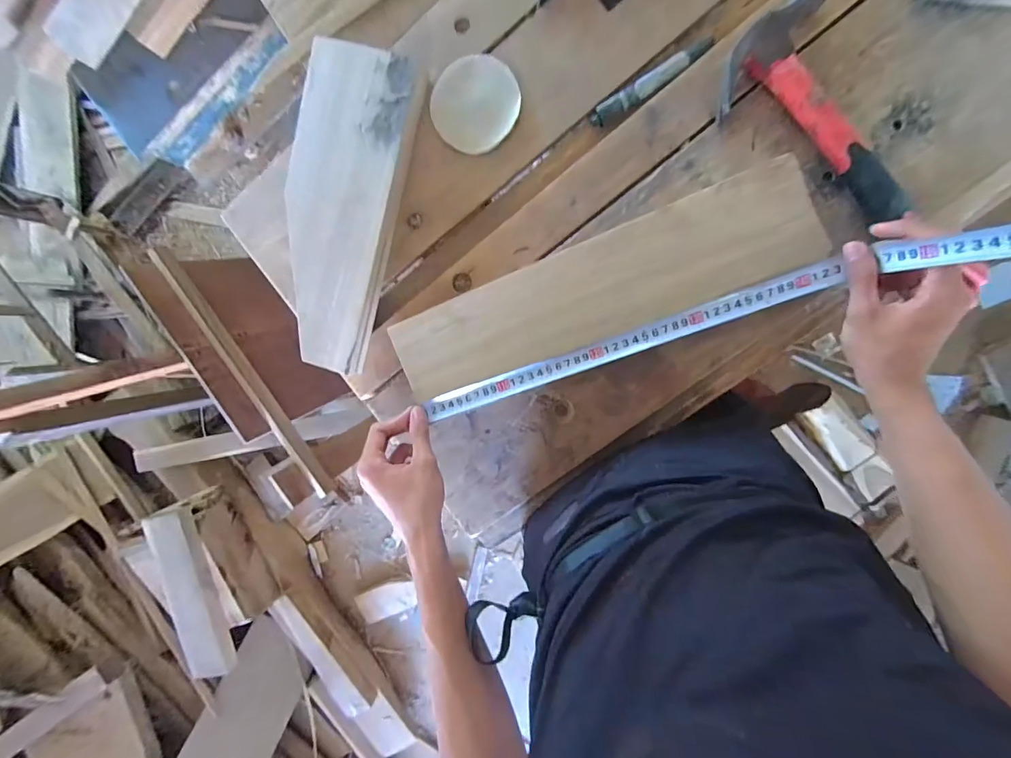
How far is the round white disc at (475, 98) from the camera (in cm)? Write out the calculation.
Opposite edges: (475, 54), (475, 156)
Real size ≈ 10.6 cm
Size in the image = 156 − 54 = 102 px
Focal length ≈ 430 px
Depth = focal length × real size / size in the image = 430 × 10.6 / 102 = 44.7 cm
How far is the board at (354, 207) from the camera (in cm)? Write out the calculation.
Opposite edges: (373, 48), (305, 362)
Real size ≈ 35.3 cm
Size in the image = √((373 − 305)² + (362 − 48)²) = 321 px
Depth = focal length × real size / size in the image = 430 × 35.3 / 321 = 47.3 cm
